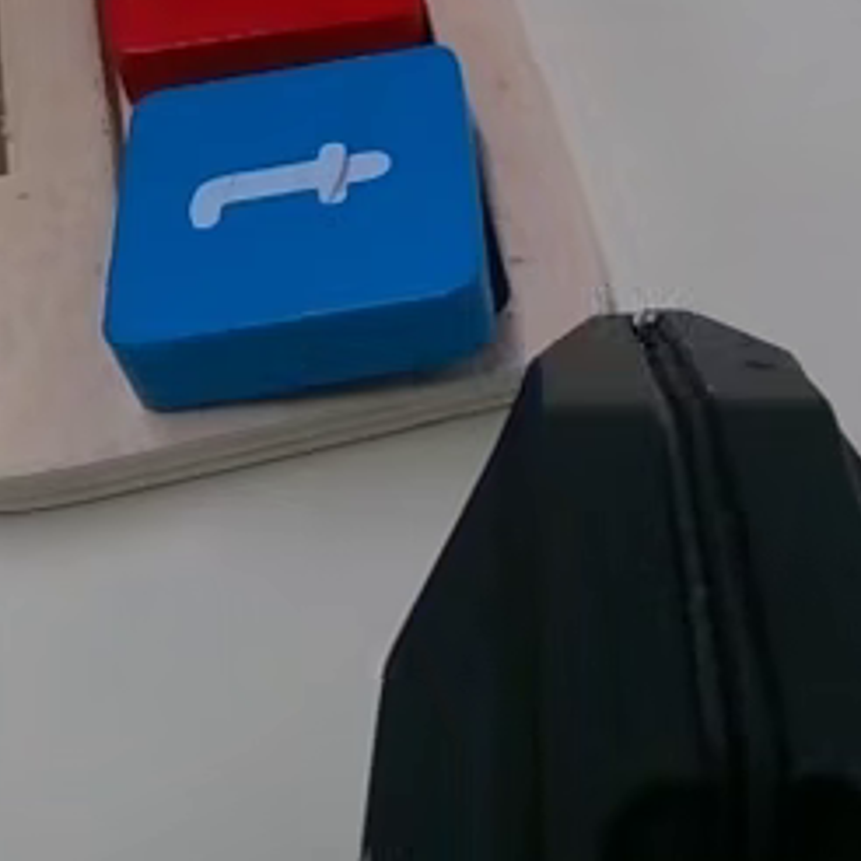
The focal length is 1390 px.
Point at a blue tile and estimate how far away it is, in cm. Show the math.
Location: (302, 215)
Edge pixels: (115, 259), (481, 198)
Size in the image = √((481 - 115)² + (259 - 198)²) = 371 px
Real size ≈ 3.3 cm
Distance = focal length · real size / size in the image = 1390 · 3.3 / 371 = 12.4 cm
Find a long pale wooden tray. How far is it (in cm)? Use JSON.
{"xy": [29, 421], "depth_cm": 12.9}
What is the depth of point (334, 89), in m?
0.134
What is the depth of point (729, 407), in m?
0.076
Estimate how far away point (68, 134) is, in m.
0.149
